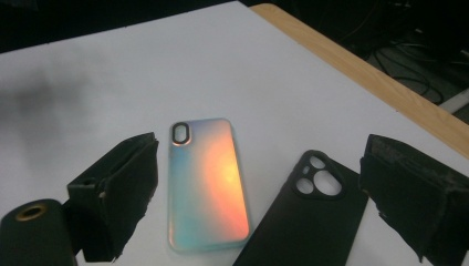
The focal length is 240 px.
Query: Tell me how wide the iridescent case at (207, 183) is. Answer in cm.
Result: Roughly 7.5 centimetres.
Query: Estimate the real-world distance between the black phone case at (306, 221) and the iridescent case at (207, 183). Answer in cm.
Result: They're about 10.3 centimetres apart.
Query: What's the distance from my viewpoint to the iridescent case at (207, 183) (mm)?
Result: Depth: 249 millimetres.
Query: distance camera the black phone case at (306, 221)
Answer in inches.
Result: It's about 8.7 inches away.
